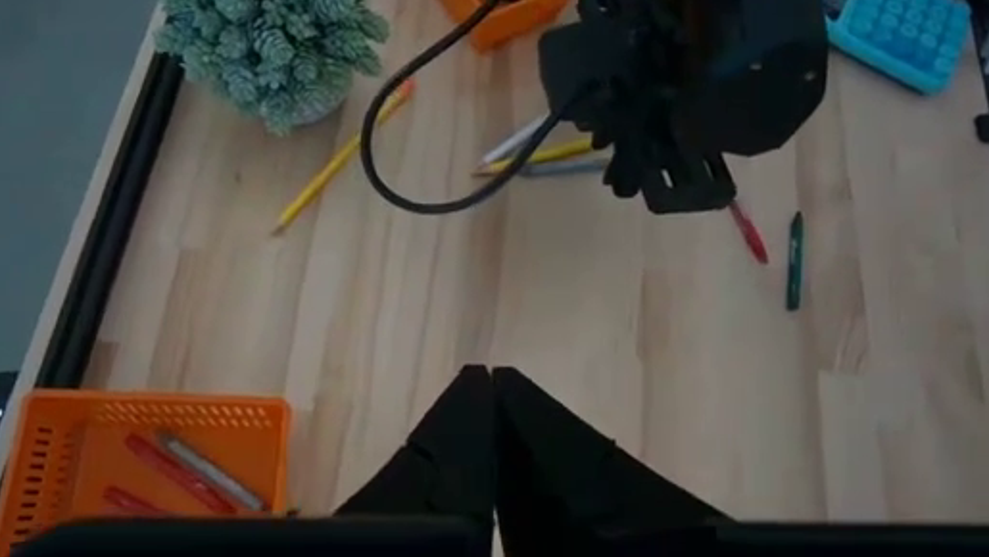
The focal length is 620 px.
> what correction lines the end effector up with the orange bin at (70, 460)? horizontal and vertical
Left 244 millimetres and down 173 millimetres.
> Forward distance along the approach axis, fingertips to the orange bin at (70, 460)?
About 229 millimetres.
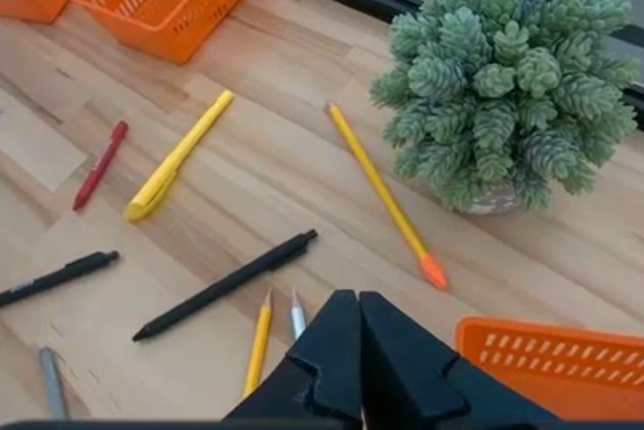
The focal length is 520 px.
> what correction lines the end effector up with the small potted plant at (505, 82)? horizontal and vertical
Right 83 millimetres and up 31 millimetres.
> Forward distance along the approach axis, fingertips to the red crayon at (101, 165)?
About 321 millimetres.
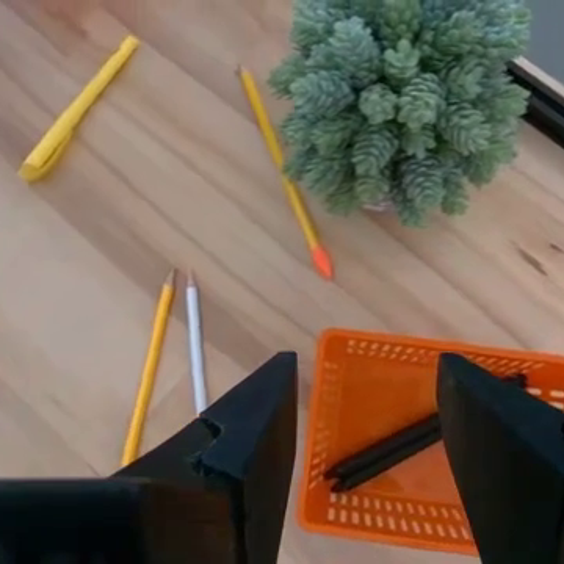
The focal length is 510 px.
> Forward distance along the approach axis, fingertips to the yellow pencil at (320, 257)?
About 244 millimetres.
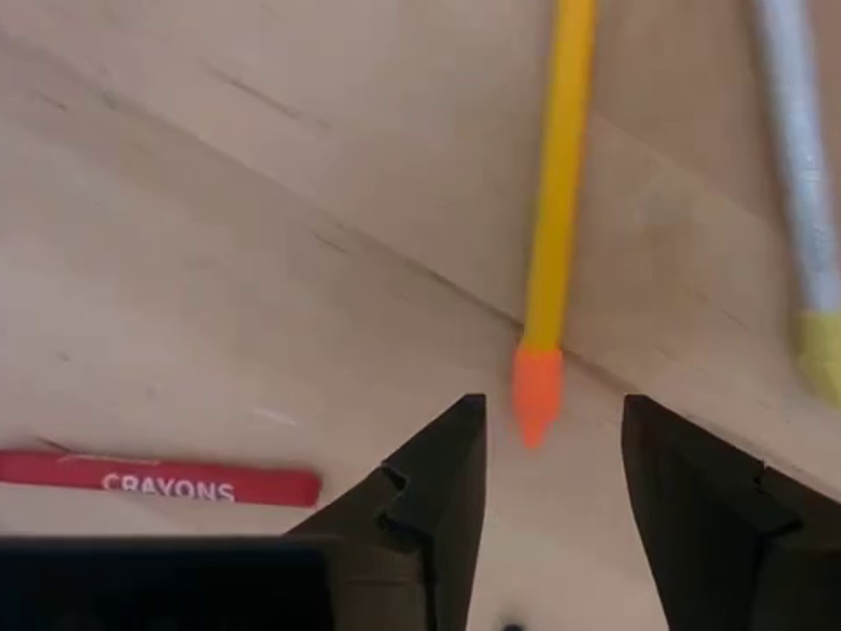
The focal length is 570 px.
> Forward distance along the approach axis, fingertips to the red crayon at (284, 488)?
About 19 millimetres.
